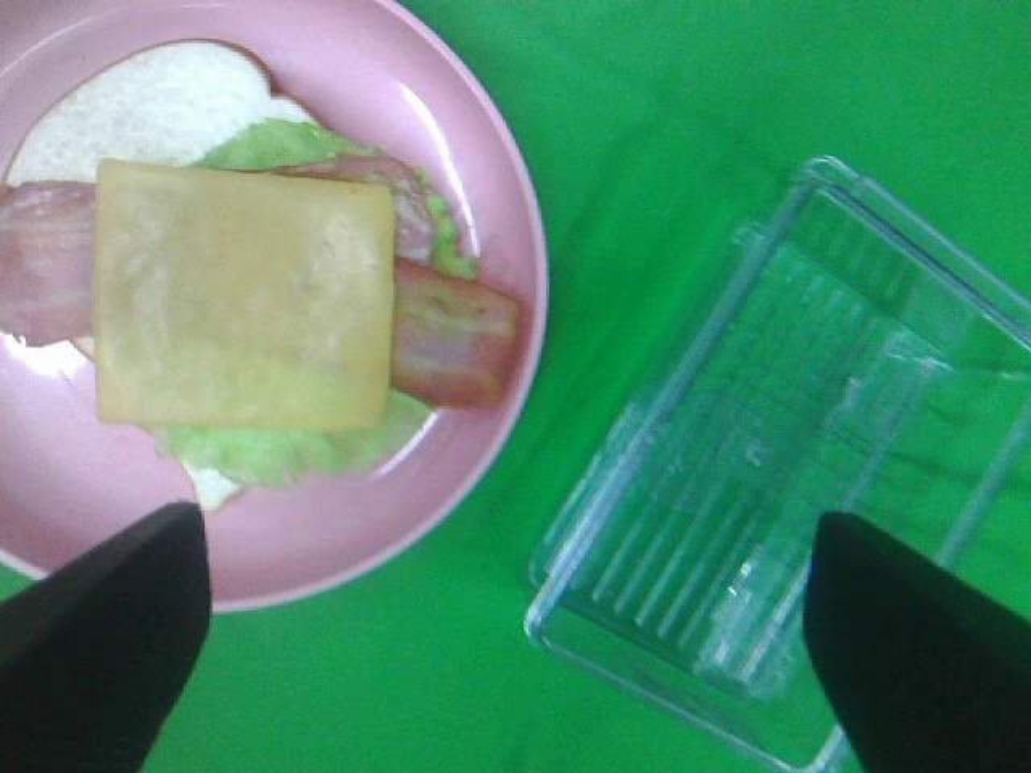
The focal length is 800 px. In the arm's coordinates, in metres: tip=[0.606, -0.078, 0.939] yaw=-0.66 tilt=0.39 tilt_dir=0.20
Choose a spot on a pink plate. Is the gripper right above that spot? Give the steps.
Pink plate: pixel (360, 60)
Going straight down, the gripper lands at: (384, 419)
Gap right in the picture ≈ -0.007 m
Gap up in the picture ≈ 0.118 m
Picture right, in the arm's axes = (cos(yaw), sin(yaw)) = (cos(-0.66), sin(-0.66)) = (0.790, -0.613)
Picture up, in the arm's axes = (-sin(yaw), cos(yaw)) = (0.613, 0.790)
Move = gap right * picture right + gap up * picture up = -0.007 * (0.790, -0.613) + 0.118 * (0.613, 0.790) = (0.067, 0.098) m
Target = tip + move = (0.606, -0.078) + (0.067, 0.098) = (0.673, 0.020) m
Length of the move = sqrt(0.067^2 + 0.098^2) = 0.119 m
Lined up (within 0.02 m)? 0.119 >= 0.02, so no
